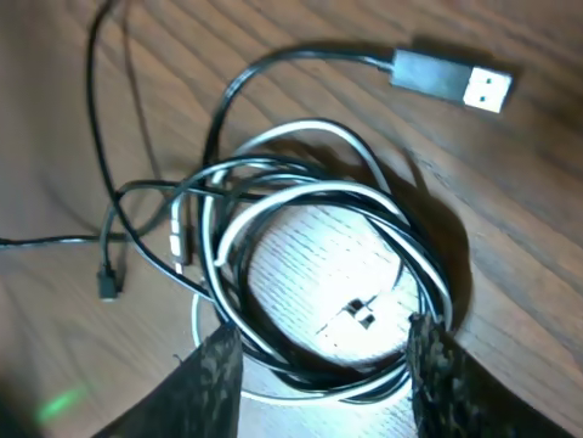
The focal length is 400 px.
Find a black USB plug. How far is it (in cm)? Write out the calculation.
Pixel: (456, 80)
Opposite edges: (392, 65), (506, 94)
Size in the image = √((506 - 392)² + (94 - 65)²) = 118 px
True size ≈ 4.0 cm
Depth = focal length × true size / size in the image = 400 × 4.0 / 118 = 13.6 cm
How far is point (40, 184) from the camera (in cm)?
27.6
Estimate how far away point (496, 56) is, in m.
0.132
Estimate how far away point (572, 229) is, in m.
0.132
